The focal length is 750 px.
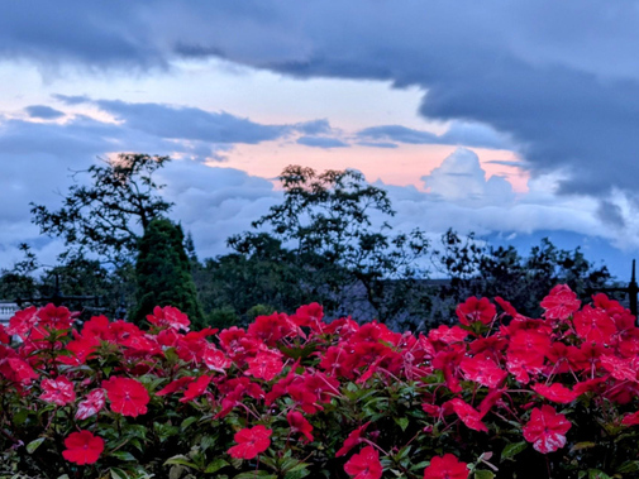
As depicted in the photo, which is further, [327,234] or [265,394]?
[327,234]

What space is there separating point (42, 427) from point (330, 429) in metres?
0.90

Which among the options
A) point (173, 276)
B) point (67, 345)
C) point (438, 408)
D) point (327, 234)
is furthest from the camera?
point (327, 234)

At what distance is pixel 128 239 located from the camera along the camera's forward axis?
15634 mm

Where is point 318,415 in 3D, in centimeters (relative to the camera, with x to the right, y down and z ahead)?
(0, 49, 210)

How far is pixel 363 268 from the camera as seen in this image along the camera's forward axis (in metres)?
13.7

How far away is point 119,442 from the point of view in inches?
85.8

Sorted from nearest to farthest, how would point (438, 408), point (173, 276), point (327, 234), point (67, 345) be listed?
1. point (438, 408)
2. point (67, 345)
3. point (173, 276)
4. point (327, 234)

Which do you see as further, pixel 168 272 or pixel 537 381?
pixel 168 272

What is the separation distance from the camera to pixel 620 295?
32.0 ft

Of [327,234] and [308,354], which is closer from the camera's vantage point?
[308,354]

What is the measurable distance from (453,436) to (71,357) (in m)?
1.31

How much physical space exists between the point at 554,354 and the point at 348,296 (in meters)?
12.1

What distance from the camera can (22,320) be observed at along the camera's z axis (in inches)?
102

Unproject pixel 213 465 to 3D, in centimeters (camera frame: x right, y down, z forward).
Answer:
(-29, 61, 206)

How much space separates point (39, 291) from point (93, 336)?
49.1 ft

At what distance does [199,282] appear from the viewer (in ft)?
57.4

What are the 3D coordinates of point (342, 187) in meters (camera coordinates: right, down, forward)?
(0.43, -0.97, 13.95)

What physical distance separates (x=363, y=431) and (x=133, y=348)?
0.84 meters

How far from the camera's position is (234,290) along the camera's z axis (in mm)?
14895

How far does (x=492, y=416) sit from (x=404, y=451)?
29 cm

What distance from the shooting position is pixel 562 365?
6.40 ft

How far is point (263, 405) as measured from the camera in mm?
2257
